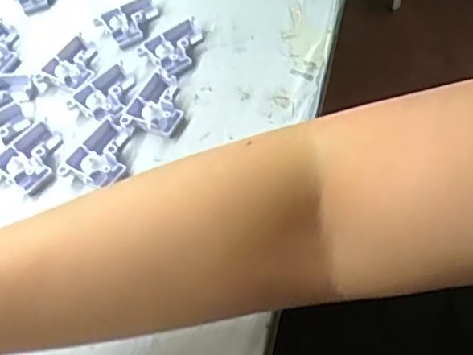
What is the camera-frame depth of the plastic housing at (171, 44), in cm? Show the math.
Opposite edges: (197, 23), (155, 67)
Physical size parallel to the image plane ≈ 4.6 cm
Apparent size = √((197 - 155)² + (67 - 23)²) = 61 px
Focal length ≈ 590 px
Depth = focal length × physical size / apparent size = 590 × 4.6 / 61 = 44.5 cm
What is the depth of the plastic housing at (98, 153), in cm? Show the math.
Opposite edges: (79, 183), (129, 132)
Physical size parallel to the image plane ≈ 4.7 cm
Apparent size = √((129 - 79)² + (183 - 132)²) = 71 px
Depth = focal length × physical size / apparent size = 590 × 4.7 / 71 = 39.1 cm
